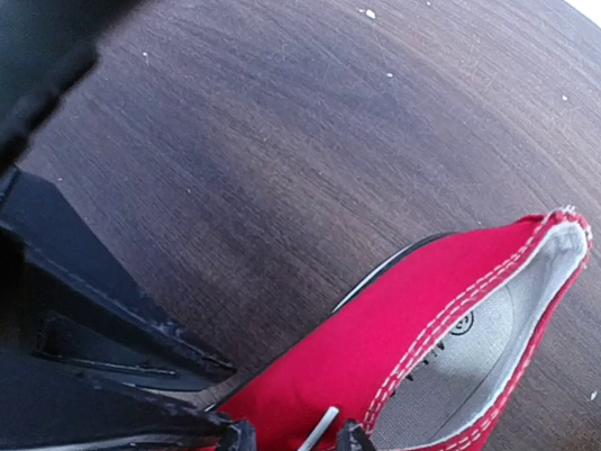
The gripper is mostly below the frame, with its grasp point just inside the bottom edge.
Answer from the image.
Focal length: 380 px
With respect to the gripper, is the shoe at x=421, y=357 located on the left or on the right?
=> right
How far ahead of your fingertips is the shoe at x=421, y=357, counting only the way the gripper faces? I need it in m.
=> 0.011
